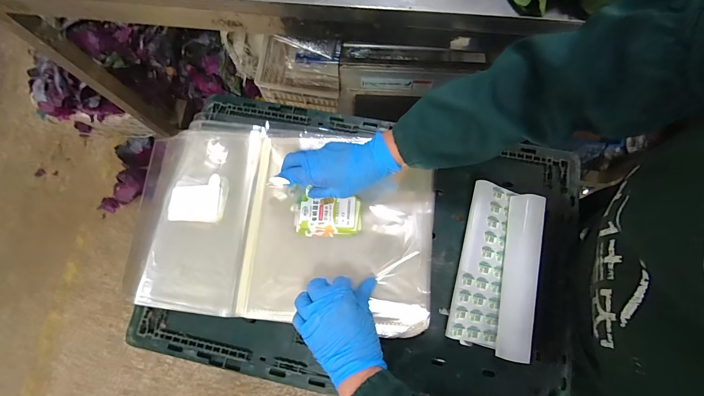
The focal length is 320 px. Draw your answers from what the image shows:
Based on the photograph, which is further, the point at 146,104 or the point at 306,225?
the point at 146,104

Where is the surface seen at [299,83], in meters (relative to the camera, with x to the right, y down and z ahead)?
(-0.221, -0.484, 1.331)

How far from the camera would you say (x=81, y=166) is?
1393 millimetres

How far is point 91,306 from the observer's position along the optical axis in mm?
1258

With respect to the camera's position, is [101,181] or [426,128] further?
[101,181]

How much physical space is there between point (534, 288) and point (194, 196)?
48.6 centimetres

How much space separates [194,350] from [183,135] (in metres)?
0.32

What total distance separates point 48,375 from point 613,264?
5.862 ft

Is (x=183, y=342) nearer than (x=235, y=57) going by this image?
Yes

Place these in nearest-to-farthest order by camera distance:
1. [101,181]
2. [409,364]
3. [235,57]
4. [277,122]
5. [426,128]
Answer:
1. [426,128]
2. [409,364]
3. [277,122]
4. [235,57]
5. [101,181]

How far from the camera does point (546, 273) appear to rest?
17.83 inches

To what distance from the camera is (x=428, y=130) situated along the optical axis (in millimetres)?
376

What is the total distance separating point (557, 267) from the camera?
17.75 inches

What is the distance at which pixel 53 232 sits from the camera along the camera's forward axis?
134.2 cm

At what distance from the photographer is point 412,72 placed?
0.91 meters

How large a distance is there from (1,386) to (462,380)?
1758 mm

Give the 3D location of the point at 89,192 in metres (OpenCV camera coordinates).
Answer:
(-1.138, -0.026, 1.368)

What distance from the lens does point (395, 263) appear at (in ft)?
1.43

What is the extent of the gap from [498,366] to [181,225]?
1.569ft

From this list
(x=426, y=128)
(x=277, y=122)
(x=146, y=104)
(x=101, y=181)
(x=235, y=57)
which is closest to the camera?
(x=426, y=128)

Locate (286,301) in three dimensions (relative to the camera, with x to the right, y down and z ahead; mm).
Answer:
(-89, 141, 431)

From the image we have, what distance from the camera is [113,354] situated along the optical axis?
1.22 m

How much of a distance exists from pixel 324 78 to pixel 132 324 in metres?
1.11
